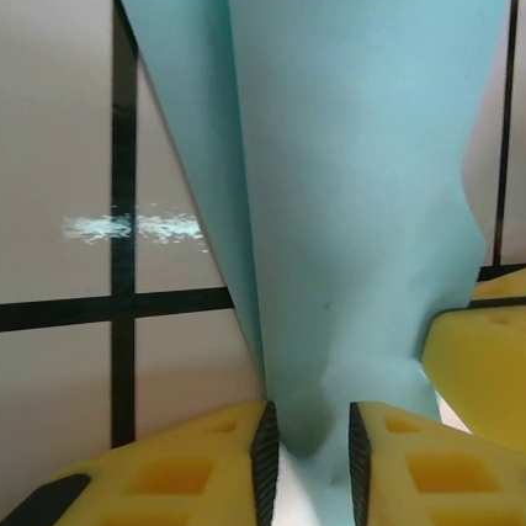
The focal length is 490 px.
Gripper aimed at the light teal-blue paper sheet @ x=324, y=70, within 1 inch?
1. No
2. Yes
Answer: 1
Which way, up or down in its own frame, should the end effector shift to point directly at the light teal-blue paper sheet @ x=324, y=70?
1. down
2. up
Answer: 2
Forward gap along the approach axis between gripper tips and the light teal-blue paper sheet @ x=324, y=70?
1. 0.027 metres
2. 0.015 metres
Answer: 1
